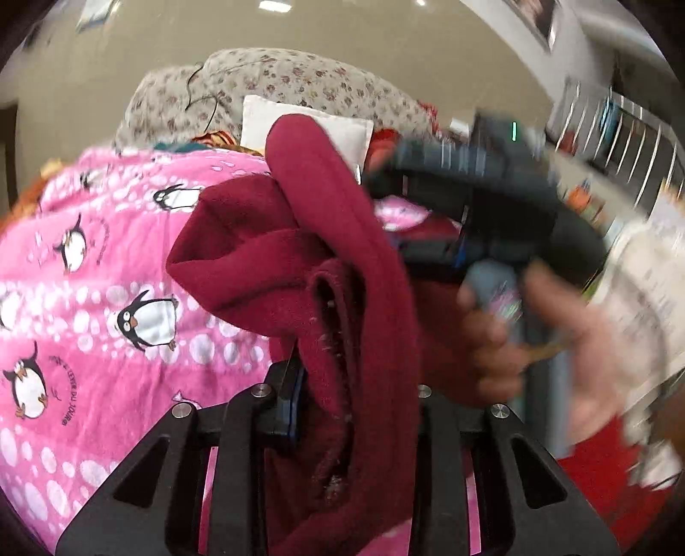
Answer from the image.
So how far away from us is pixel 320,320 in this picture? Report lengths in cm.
8.7 cm
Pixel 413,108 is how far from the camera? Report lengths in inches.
33.4 in
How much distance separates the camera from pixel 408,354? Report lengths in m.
0.074 m
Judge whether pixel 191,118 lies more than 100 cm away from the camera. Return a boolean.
False
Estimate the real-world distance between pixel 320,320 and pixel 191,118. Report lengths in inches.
31.3 in
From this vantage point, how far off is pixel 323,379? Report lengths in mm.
83 mm
